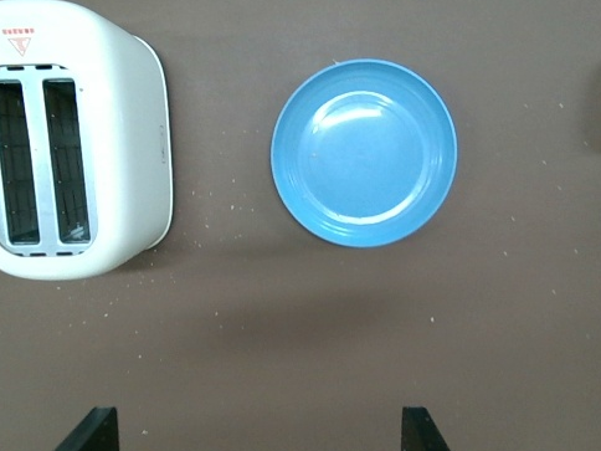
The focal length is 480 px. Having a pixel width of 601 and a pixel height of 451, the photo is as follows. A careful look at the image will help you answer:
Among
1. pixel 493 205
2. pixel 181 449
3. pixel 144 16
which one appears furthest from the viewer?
pixel 181 449

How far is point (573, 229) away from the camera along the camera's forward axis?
0.558m

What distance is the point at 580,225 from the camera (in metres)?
0.558

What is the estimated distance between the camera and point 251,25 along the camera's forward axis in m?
0.514

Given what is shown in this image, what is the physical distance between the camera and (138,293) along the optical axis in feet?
1.840

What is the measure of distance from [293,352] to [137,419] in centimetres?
21.4

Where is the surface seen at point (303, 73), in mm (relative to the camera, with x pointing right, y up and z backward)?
(3, 164, -524)

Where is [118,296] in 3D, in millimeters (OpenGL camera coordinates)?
(-215, -84, -561)

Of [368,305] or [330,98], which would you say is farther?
[368,305]

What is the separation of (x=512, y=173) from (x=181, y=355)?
0.440 meters

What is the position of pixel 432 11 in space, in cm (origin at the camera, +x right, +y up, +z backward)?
(14.0, 22.7, -51.6)

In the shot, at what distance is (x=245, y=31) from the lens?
51.5 cm

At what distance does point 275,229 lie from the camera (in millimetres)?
552

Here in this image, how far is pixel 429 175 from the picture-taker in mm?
532

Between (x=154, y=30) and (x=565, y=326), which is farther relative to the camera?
(x=565, y=326)

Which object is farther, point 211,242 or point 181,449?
point 181,449

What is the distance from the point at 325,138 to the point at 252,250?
0.496ft

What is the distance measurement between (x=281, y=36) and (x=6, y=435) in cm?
58.4

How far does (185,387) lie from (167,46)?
39.5 centimetres

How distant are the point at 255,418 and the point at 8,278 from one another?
13.33 inches

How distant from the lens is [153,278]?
0.558 metres

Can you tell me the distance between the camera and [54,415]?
0.583 meters

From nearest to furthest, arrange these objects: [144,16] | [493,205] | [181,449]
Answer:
[144,16]
[493,205]
[181,449]
